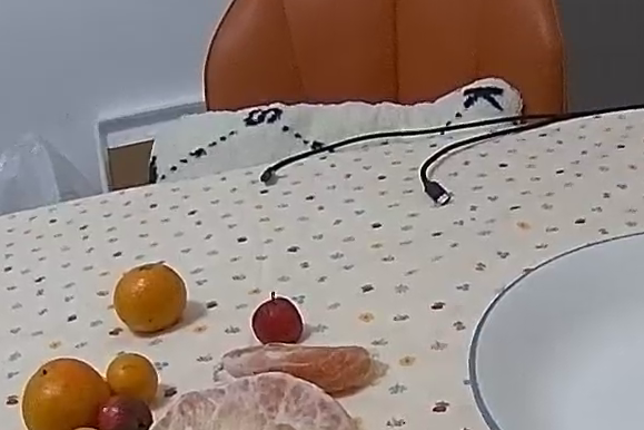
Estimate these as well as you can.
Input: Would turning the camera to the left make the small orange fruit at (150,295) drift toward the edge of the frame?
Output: No.
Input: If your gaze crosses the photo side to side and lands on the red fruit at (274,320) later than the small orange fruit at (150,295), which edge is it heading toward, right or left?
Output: Right.
